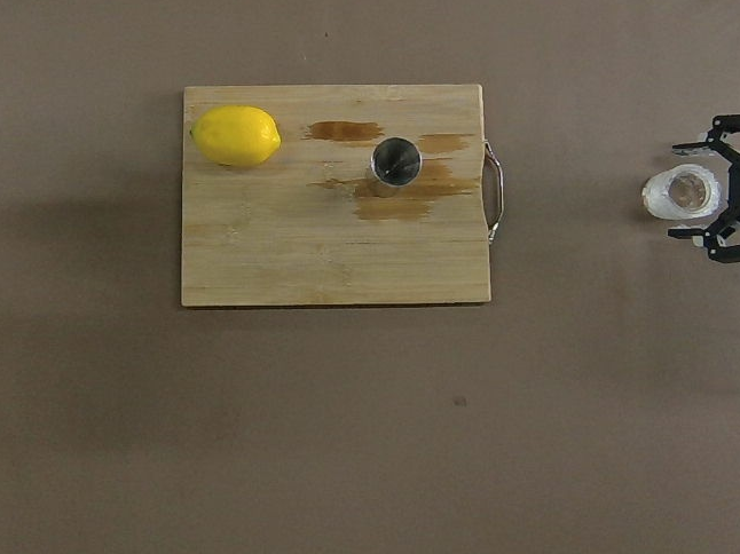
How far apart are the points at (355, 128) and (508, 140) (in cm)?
17.6
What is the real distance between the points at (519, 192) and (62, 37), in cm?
54.9
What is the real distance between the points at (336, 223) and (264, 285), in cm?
10.3
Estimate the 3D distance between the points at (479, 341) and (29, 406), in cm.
49.1
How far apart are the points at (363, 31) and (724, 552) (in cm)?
68.3
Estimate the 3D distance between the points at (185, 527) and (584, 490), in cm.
42.7
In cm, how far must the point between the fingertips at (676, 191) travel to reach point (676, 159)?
5.2
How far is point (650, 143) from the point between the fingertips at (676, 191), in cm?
6.6
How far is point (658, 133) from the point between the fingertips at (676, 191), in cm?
7.6
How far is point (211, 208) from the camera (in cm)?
85.7
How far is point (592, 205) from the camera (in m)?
0.884
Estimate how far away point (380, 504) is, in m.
0.830
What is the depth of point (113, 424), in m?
0.845
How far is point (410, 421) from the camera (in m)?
0.848
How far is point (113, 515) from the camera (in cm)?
82.4
